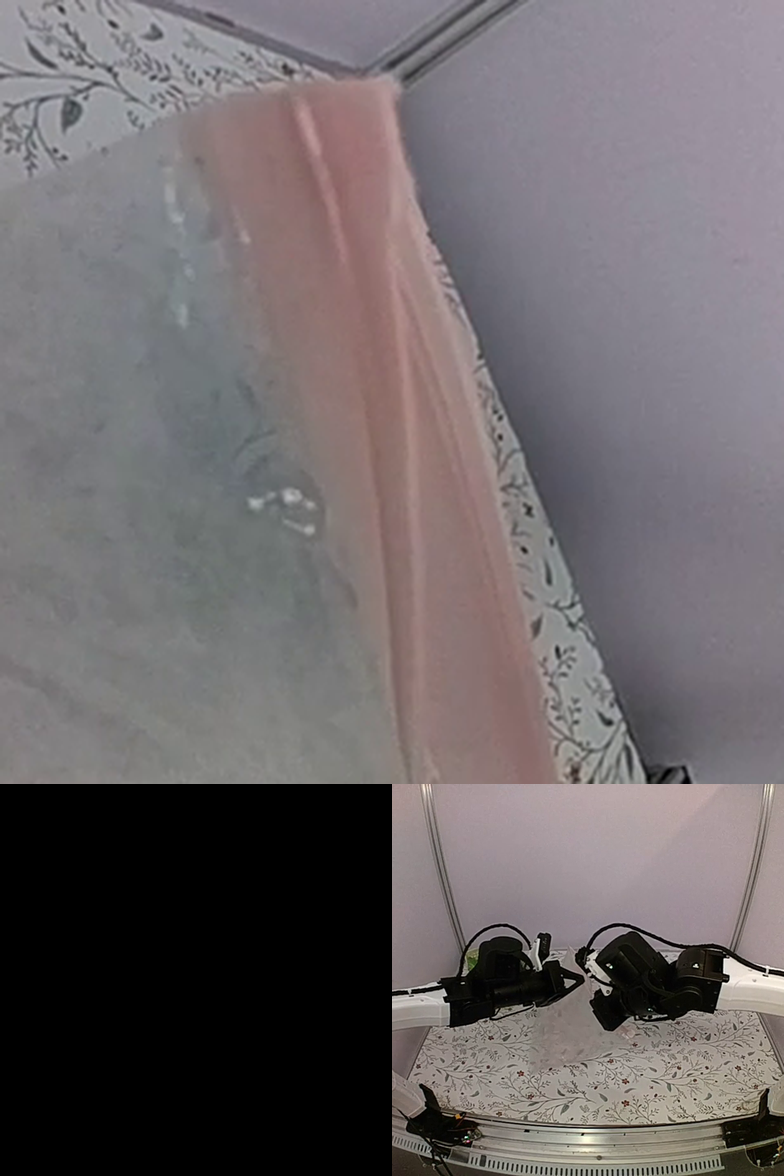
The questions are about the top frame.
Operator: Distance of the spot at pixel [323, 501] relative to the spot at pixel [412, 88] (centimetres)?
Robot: roughly 52.1 centimetres
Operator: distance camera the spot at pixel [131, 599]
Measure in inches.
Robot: It's roughly 14.6 inches from the lens.
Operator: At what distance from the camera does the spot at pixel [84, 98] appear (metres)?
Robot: About 0.491 metres.
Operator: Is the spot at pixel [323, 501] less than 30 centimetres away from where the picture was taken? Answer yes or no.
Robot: No.
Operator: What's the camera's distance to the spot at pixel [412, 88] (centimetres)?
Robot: 85.6 centimetres, roughly.
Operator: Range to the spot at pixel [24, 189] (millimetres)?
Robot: Estimated at 424 millimetres.
